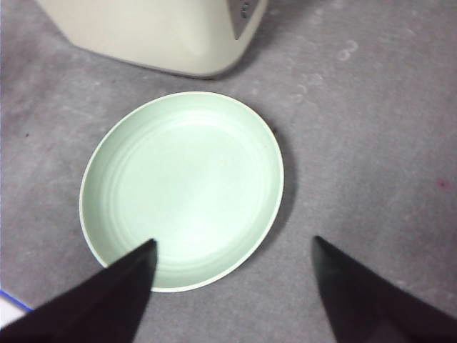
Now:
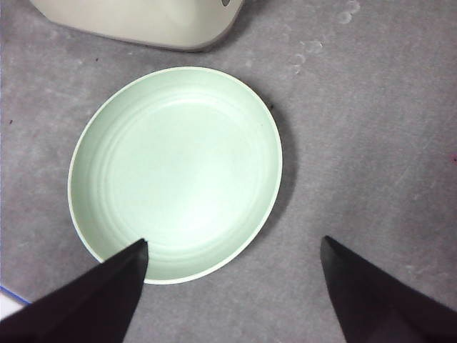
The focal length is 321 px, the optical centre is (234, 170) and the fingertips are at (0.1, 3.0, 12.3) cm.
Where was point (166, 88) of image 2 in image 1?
[177, 110]
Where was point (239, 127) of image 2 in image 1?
[244, 148]
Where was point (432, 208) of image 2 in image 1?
[421, 228]
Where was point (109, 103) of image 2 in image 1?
[123, 122]
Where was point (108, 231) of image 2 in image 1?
[114, 241]
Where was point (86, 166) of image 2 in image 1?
[98, 178]
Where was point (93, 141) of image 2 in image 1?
[105, 156]
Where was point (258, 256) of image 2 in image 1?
[257, 268]
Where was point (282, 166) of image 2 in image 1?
[283, 185]
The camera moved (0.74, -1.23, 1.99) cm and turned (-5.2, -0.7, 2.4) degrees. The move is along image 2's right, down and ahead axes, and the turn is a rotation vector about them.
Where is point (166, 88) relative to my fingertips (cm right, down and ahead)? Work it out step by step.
Match in image 1: (177, 110)
Lens distortion: small
Without the rotation = (177, 110) rotated by (5.2, 0.7, -2.4) degrees = (177, 82)
Parallax in x = 177 - 166 = 11 px
Pixels from centre = 177 - 234 = -57 px
Depth = (focal length * move right - pixels from centre * move ahead) / parallax = (321 * 0.74 - (-57) * 1.99) / 11 = (237.54 - (-113.43)) / 11 = 350.97 / 11 = 31.9 cm
Right of the camera = (x - centre x) * depth / focal length = (166 - 234) * 31.9 / 321 = -6.8 cm
Down from the camera = (y - centre y) * depth / focal length = (88 - 170) * 31.9 / 321 = -8.1 cm
Offset = (right, down, depth) - fingertips = (-6.8, -8.1, 31.9) - (0.1, 3.0, 12.3) = (-6.9, -11.1, 19.6) cm
Would the fingertips close on that exact spot? no
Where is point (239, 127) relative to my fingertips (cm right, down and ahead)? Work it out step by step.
Match in image 1: (244, 148)
Lens distortion: small
Without the rotation = (244, 148) rotated by (5.2, 0.7, -2.4) degrees = (246, 118)
Parallax in y = 118 - 127 = -9 px, too small to triangulate
Depth ~ 30.8 cm
Right of the camera = (x - centre x) * depth / focal length = (239 - 234) * 30.8 / 321 = 0.5 cm
Down from the camera = (y - centre y) * depth / focal length = (127 - 170) * 30.8 / 321 = -4.1 cm
Offset = (right, down, depth) - fingertips = (0.5, -4.1, 30.8) - (0.1, 3.0, 12.3) = (0.4, -7.1, 18.5) cm
Would the fingertips close on that exact spot? no
